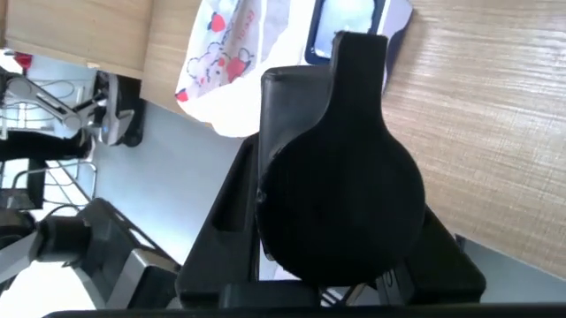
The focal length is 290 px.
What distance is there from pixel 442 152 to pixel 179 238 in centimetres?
178.5

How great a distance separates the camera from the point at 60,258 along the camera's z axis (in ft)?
1.679

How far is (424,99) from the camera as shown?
31.9 centimetres

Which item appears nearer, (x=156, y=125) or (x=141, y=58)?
(x=141, y=58)

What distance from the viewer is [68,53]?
2.059 feet

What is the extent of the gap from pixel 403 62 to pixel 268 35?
0.224 m

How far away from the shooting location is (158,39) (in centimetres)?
68.0

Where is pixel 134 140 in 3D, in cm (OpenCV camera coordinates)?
(-106.2, -13.7, 207.2)

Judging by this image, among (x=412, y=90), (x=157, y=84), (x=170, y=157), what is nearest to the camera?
(x=412, y=90)

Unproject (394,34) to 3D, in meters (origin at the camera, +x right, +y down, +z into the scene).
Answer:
(0.121, -0.136, 0.313)

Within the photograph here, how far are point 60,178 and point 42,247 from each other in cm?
288.7

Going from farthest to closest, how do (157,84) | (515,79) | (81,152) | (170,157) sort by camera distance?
(81,152) → (170,157) → (157,84) → (515,79)

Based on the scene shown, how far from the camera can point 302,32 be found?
1.217 feet

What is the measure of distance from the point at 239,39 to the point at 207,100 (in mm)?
133

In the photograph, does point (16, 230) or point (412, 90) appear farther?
point (16, 230)

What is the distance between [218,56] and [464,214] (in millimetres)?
420

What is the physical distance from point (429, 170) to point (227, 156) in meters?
1.343

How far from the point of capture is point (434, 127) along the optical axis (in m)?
0.313

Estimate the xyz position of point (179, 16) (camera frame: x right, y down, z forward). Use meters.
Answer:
(-0.223, -0.311, 0.626)

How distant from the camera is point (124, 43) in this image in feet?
2.268

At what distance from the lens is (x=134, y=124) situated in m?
2.039

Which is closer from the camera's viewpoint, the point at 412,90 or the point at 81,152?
the point at 412,90

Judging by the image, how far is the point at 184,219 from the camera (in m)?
1.787
